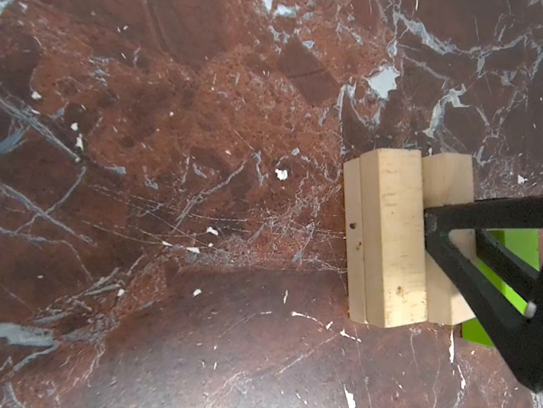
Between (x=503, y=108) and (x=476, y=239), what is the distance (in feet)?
0.353

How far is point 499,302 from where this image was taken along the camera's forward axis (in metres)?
0.148

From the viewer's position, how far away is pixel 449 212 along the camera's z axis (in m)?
0.170

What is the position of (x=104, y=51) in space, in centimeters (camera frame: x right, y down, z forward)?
(-6.6, -5.5, 16.1)

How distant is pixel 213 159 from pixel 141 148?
0.030 m

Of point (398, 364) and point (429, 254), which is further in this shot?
point (398, 364)

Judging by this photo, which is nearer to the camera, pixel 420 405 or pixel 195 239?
pixel 195 239

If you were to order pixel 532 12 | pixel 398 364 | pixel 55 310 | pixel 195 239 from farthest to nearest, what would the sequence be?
pixel 532 12, pixel 398 364, pixel 195 239, pixel 55 310

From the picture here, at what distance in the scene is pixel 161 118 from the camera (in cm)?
16.7

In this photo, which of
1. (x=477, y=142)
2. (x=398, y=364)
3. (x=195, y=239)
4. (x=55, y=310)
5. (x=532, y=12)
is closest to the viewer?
(x=55, y=310)

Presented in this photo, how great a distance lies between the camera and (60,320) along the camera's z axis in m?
0.143

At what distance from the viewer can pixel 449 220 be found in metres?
0.170

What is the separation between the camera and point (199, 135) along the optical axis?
0.172 metres

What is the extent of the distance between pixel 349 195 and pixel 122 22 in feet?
0.396

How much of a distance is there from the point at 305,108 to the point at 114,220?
0.102m

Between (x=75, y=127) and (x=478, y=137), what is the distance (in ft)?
0.721

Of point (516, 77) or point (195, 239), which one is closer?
point (195, 239)

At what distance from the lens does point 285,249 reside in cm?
18.3

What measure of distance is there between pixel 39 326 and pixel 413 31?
8.98 inches

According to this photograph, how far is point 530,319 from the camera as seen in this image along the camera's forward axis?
0.447ft

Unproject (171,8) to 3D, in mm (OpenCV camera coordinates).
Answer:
(-42, -75, 173)

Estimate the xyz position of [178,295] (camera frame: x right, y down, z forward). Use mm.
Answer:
(-40, 37, 162)

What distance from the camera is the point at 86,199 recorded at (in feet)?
0.498
